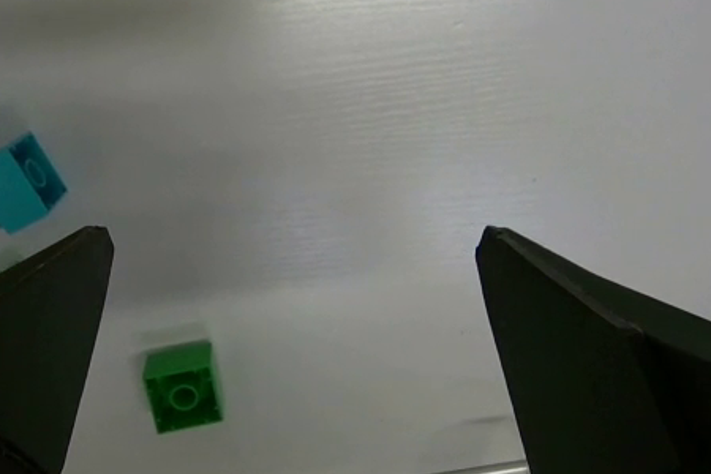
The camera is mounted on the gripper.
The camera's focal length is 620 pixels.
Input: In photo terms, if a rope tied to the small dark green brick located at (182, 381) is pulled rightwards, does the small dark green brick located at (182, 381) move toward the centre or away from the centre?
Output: toward the centre
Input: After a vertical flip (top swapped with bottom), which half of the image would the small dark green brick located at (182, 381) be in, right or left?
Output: left
